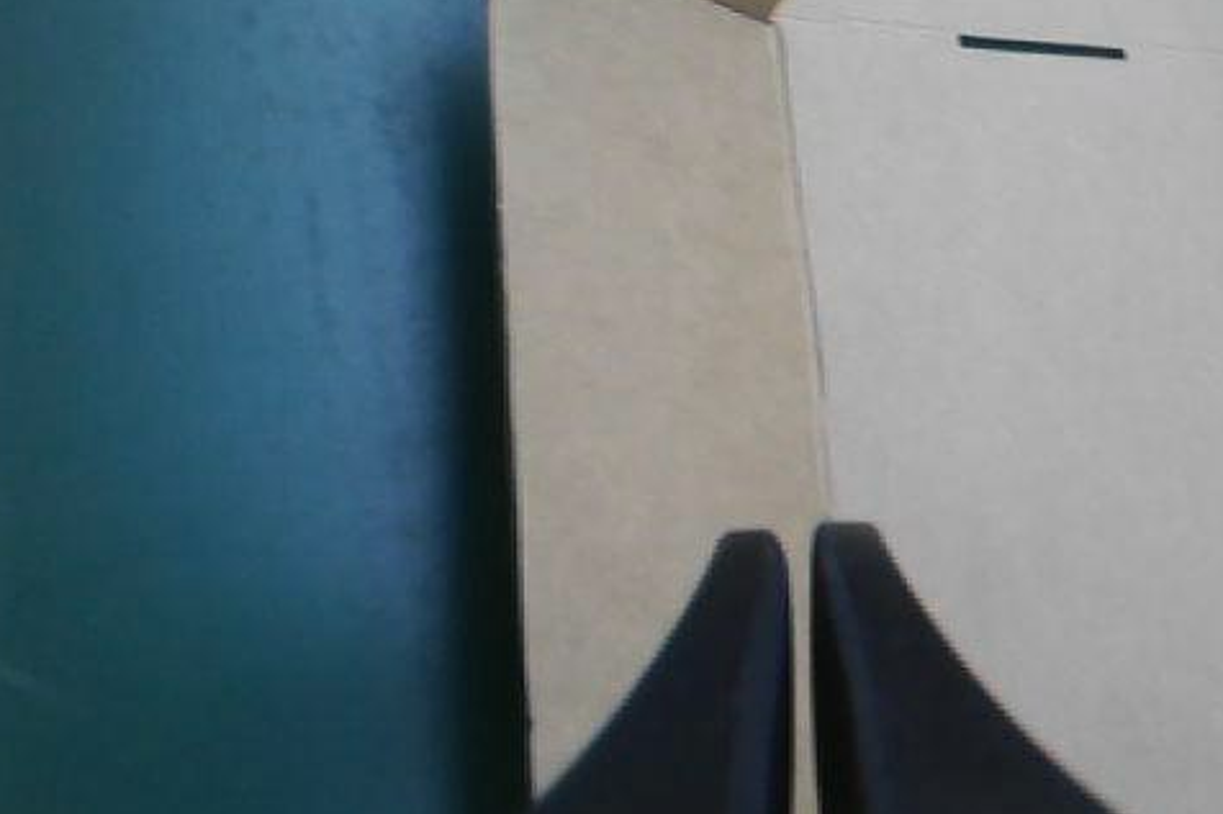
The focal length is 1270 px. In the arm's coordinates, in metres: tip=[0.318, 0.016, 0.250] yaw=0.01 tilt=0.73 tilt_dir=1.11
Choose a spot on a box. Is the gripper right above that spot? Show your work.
Box: at (1054, 381)
Going straight down, the gripper lands at: (487, 640)
Error right in the picture ~ 0.154 m
Error up in the picture ~ 0.066 m
Picture right, in the arm's axes = (cos(yaw), sin(yaw)) = (cos(0.01), sin(0.01)) = (1.000, 0.010)
Picture up, in the arm's axes = (-sin(yaw), cos(yaw)) = (-0.010, 1.000)
Move = error right * picture right + error up * picture up = 0.154 * (1.000, 0.010) + 0.066 * (-0.010, 1.000) = (0.153, 0.068) m
New position = tip + move = (0.318, 0.016) + (0.153, 0.068) = (0.471, 0.084) m
Length of the move = sqrt(0.153**2 + 0.068**2) = 0.167 m
Lined up (within 0.02 m)? 0.167 >= 0.02, so no
